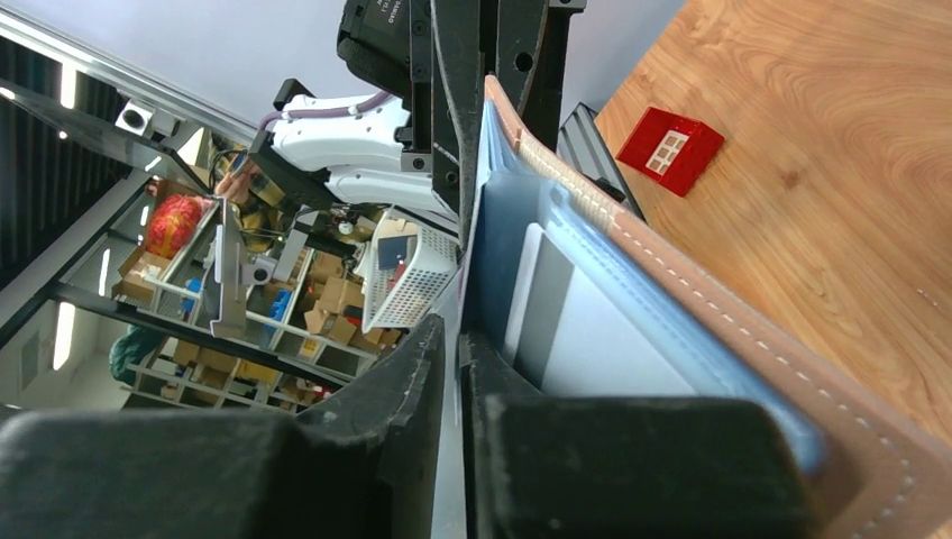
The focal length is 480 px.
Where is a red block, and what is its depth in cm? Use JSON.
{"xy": [673, 145], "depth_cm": 45.5}
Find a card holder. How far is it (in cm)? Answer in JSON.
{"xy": [880, 485], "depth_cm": 5.2}
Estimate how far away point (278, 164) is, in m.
0.484
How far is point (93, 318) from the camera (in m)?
4.174
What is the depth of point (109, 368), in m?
4.185
